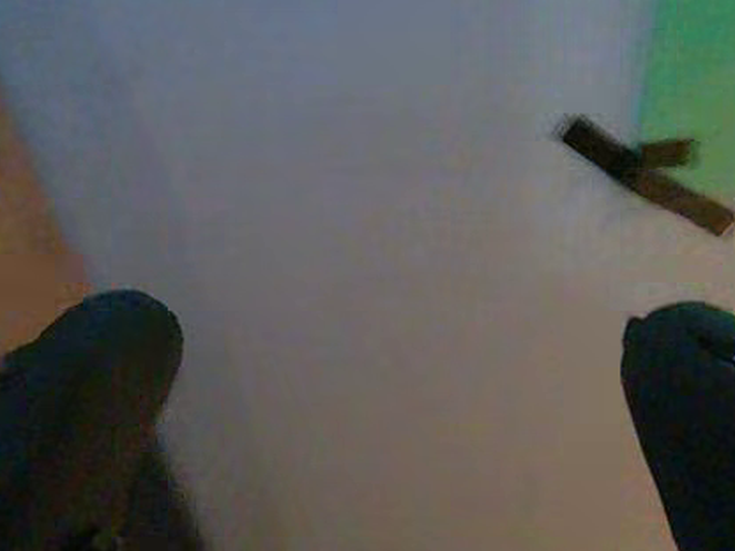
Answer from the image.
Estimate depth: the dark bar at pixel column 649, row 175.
0.413 m
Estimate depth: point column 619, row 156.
0.402 m
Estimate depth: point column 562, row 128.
0.389 m
